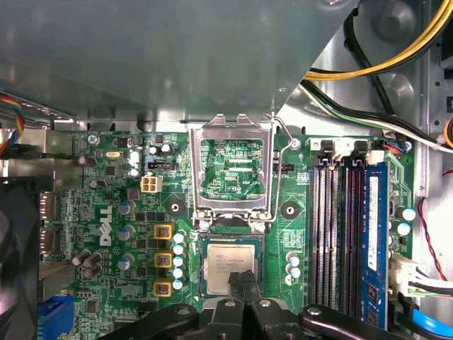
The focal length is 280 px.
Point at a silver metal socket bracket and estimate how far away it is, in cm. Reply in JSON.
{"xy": [208, 209], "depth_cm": 18.0}
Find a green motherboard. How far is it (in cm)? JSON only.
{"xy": [112, 299], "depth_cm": 18.5}
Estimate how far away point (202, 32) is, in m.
0.071
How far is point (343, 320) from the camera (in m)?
0.096
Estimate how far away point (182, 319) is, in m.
0.095
